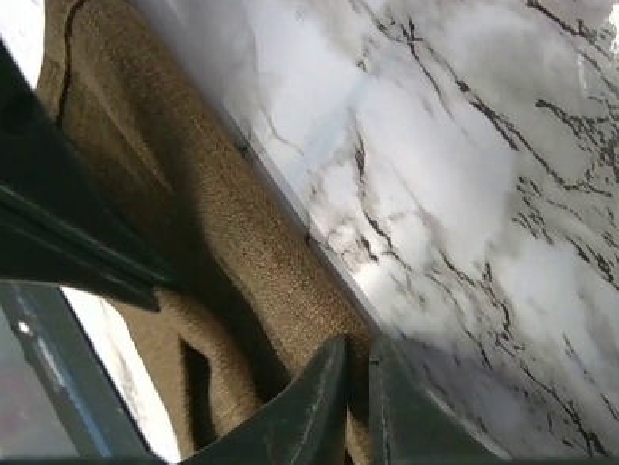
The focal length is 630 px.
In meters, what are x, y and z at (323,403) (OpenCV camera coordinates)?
(0.002, 0.028, 0.101)

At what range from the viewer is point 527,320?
0.116 m

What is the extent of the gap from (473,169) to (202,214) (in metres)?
0.082

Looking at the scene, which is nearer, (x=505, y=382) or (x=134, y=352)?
(x=505, y=382)

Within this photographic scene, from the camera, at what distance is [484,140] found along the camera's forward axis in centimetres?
11.2

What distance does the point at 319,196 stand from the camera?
15.5 centimetres

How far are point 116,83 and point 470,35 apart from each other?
4.38 inches

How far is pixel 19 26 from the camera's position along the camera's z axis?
272 millimetres

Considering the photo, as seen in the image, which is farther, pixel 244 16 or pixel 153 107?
pixel 153 107

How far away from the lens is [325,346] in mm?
137

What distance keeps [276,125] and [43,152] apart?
0.056 meters

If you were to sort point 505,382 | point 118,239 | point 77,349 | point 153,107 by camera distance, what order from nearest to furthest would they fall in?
point 505,382, point 118,239, point 153,107, point 77,349

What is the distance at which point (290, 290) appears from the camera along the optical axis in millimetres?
156

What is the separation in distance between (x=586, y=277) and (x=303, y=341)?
7.4cm

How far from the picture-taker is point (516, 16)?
10.0 cm

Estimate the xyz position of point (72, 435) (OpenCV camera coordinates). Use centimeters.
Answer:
(-16.0, 13.8, 43.6)

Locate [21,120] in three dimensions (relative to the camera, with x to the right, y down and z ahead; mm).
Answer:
(-49, -19, 115)

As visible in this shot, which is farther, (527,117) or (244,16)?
(244,16)

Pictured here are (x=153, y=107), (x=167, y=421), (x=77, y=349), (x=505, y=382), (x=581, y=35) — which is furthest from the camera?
(x=77, y=349)

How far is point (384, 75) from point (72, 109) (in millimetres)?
125

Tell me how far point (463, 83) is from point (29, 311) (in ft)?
1.228

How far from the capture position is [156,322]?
0.645ft

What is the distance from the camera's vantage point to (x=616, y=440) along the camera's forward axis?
0.353 ft
